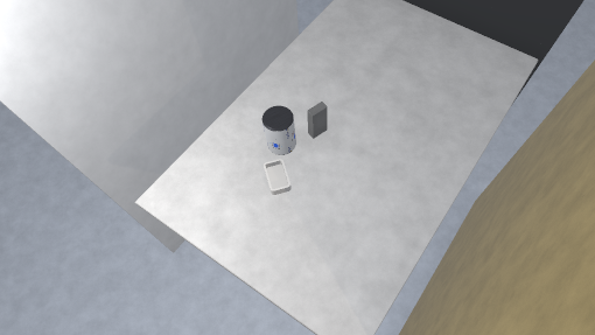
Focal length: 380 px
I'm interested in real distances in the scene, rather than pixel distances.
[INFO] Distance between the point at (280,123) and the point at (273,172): 12.9 centimeters
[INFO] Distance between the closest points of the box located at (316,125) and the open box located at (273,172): 10.7 centimeters
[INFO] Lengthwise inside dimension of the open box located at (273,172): 7.3 centimeters
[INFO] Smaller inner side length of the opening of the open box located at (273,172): 4.1 centimeters
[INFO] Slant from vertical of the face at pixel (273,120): 89°
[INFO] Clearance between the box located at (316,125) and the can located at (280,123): 3.8 centimeters
